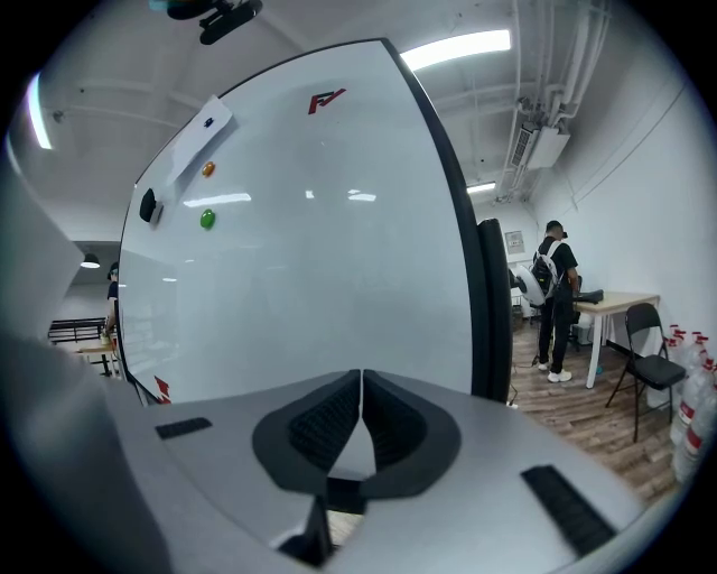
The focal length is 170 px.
Operator: Which of these is closer to the viewer: the spot at (362,194) or the spot at (497,298)? Reply in plain English.
Robot: That's the spot at (497,298).
Operator: What's the camera's distance to the spot at (325,206)? (Unit: meters) Reply in plain English.
Robot: Roughly 0.172 m from the viewpoint.
Operator: How far is the spot at (458,301) from me, looking through this camera? (Unit: meters) Reply in plain English.
Robot: Approximately 0.150 m.
Operator: Given 0.3 m, is the spot at (495,293) nearer the camera than that?
Robot: yep
Operator: Where along the depth axis is the spot at (512,336), counting from the camera? (Unit: meters) Reply in plain English.
Robot: That's 0.127 m.
